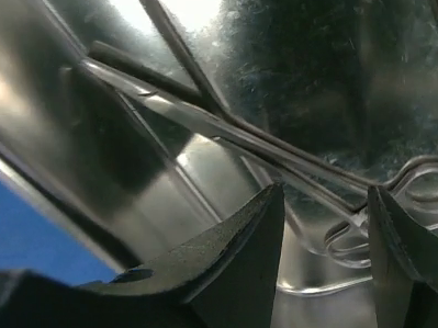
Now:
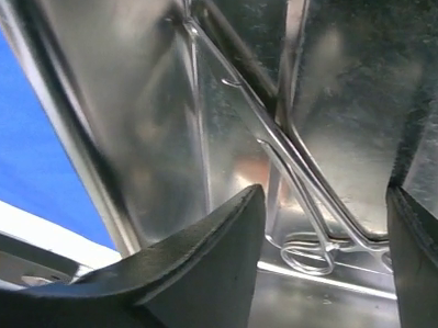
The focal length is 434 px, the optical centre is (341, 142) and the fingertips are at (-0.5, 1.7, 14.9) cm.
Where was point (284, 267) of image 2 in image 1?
[351, 274]
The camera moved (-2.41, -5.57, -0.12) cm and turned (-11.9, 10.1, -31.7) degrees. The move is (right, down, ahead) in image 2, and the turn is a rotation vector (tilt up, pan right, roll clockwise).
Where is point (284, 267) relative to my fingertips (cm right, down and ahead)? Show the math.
In image 1: (351, 274)
Lens distortion: small
With the camera's turn undone = (351, 274) rotated by (11.9, -10.1, 31.7) degrees = (232, 152)
Disparity in y = 152 - 267 = -115 px
Pixels from centre = 152 - 142 = 10 px
Depth = (focal length · move down - pixels from centre · move ahead) / disparity = (434 · (-5.57) - 10 · (-0.12)) / (-115) = (-2417.38 - (-1.2)) / (-115) = -2416.18 / (-115) = 21.0 cm
Right of the camera = (x - centre x) · depth / focal length = (284 - 341) · 21.0 / 434 = -2.8 cm
Down from the camera = (y - centre y) · depth / focal length = (267 - 142) · 21.0 / 434 = 6.0 cm
From the fingertips = (right, down, depth) - fingertips = (-2.8, 6.0, 21.0) - (-0.5, 1.7, 14.9) = (-2.3, 4.3, 6.1) cm
Between the fingers? no
